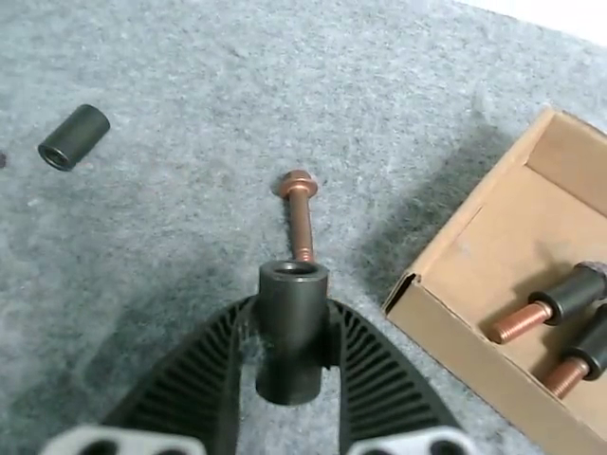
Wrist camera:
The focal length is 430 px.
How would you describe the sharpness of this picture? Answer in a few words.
Slightly soft and grainy
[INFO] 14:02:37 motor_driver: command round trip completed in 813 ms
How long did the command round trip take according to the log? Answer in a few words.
813 ms
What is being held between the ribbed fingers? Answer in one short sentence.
A dark, hollow cylinder is held between the ribbed fingers.
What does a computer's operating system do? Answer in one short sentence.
It manages the hardware and lets other programs run.
What is the maximum extent of the loose sleeve at column 73, row 136 in cm?
3.7 centimeters
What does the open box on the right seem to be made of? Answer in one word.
Cardboard
Tell me how far into the scene the cardboard box at column 446, row 284 sits, measured from the camera. Report lengths in cm.
20.8 centimeters
